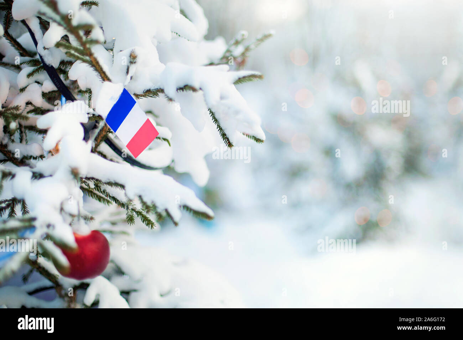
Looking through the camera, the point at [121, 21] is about 471 mm away.
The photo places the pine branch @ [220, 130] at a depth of 427 mm.
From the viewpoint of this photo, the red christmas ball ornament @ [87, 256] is 450 mm away.
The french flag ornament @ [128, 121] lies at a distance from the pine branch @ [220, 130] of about 113 mm.
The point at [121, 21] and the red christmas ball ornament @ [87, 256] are 314 mm apart.
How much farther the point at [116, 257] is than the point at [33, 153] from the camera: 110 mm.
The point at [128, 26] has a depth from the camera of 468 mm.
